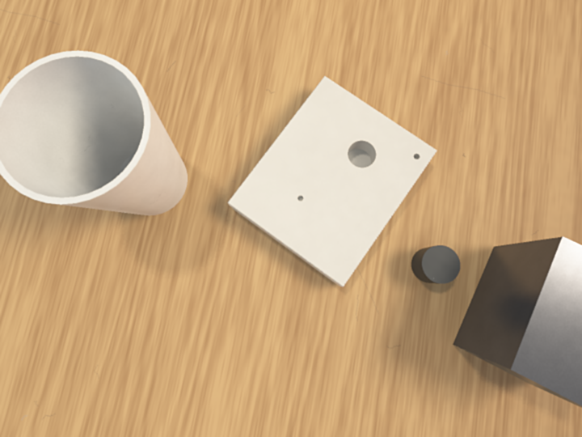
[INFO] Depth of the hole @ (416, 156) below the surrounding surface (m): 0.005
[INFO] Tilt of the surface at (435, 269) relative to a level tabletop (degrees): 0
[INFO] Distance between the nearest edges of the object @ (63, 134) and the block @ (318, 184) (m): 0.036
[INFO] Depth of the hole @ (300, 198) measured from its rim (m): 0.004
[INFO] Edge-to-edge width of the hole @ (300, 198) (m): 0.004
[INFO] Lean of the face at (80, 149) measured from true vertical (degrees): 7
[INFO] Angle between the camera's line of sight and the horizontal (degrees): 81
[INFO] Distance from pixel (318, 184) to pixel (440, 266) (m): 0.098
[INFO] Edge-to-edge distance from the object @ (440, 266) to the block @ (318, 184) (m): 0.031
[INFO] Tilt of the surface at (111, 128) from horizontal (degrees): 83
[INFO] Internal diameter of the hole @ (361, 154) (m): 0.020
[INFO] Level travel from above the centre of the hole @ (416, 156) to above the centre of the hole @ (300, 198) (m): 0.087
